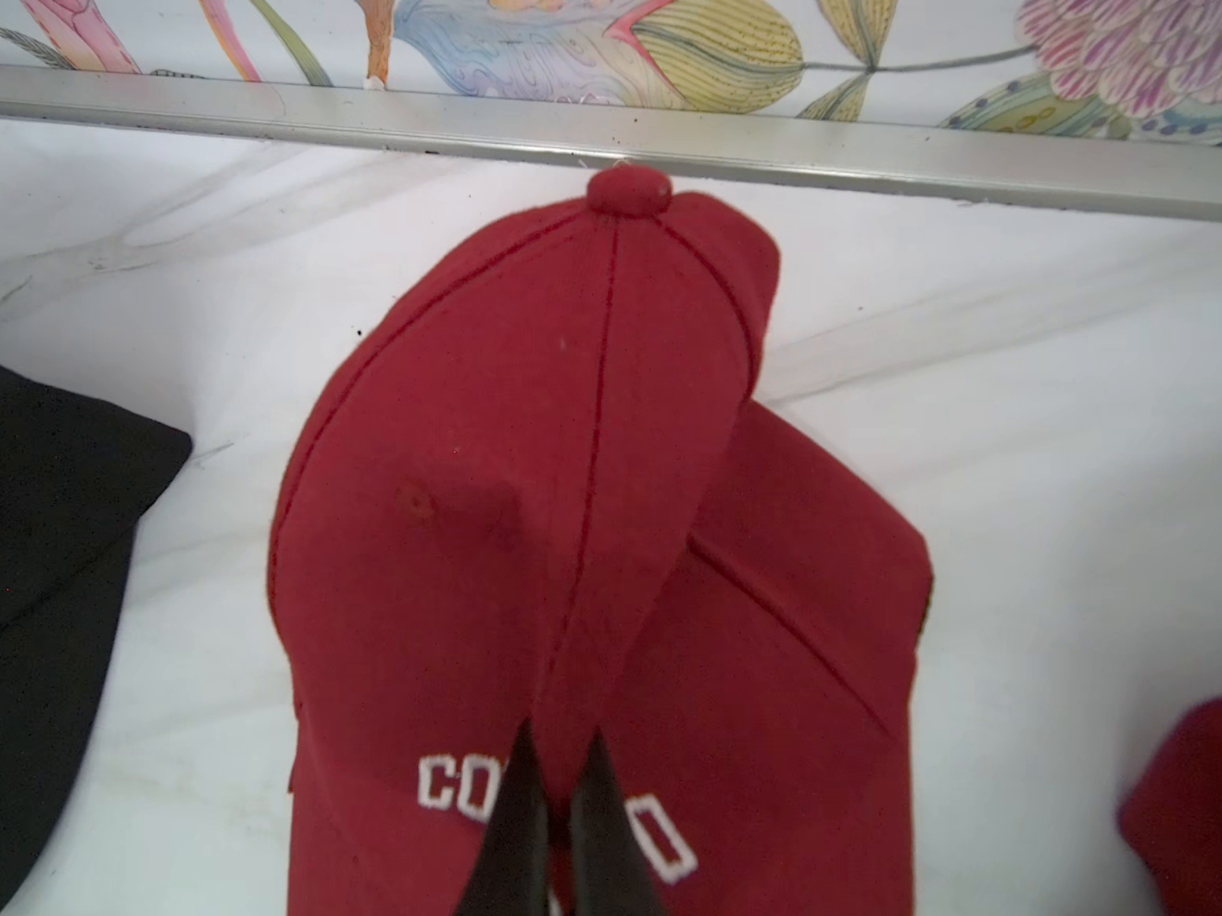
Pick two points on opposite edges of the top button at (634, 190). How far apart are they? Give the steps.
True span ≈ 1.5 cm
Edges: (588, 188), (671, 193)
Span in pixels = √((671 - 588)² + (193 - 188)²) = 83 px
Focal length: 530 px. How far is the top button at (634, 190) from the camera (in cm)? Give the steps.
Distance = focal length × true span / span in pixels = 530 × 1.5 / 83 = 9.6 cm
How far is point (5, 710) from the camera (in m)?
0.160
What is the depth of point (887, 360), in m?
0.164
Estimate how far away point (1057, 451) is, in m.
0.151
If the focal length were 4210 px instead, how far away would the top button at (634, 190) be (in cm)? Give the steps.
Distance = focal length × true span / span in pixels = 4210 × 1.5 / 83 = 76.1 cm
